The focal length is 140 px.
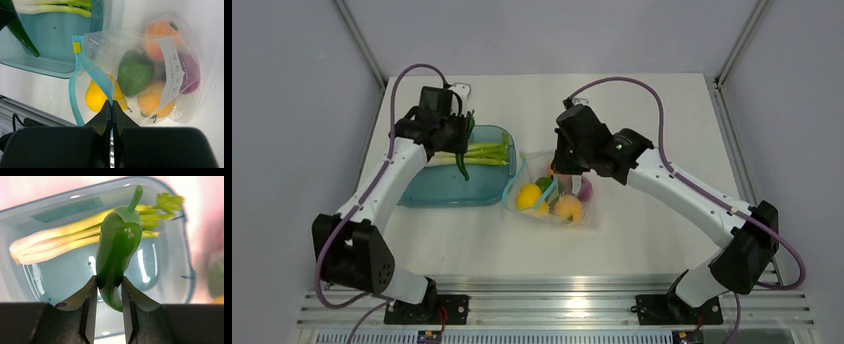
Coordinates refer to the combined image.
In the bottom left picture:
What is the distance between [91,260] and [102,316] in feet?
0.456

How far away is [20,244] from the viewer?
0.856 ft

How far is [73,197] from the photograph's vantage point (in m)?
0.211

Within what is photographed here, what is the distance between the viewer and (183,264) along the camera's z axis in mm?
226

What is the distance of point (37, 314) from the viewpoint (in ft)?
0.104

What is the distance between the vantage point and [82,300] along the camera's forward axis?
0.080 meters

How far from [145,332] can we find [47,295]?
323mm

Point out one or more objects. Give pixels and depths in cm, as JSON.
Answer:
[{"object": "tray", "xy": [185, 256], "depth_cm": 22.1}, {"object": "pepper", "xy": [117, 246], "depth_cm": 9.9}]

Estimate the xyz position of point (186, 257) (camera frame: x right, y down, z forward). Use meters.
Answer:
(0.121, -0.006, 0.221)

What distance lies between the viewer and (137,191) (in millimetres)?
86

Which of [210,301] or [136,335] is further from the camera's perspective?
[210,301]

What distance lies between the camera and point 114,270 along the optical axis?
0.390 feet

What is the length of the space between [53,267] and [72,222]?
11.6 cm

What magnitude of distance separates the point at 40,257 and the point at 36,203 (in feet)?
0.342

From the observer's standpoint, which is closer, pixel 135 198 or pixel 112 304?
pixel 135 198

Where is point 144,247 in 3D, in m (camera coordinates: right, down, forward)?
(0.071, -0.031, 0.301)

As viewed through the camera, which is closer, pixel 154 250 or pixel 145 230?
pixel 145 230

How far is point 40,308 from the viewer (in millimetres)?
33
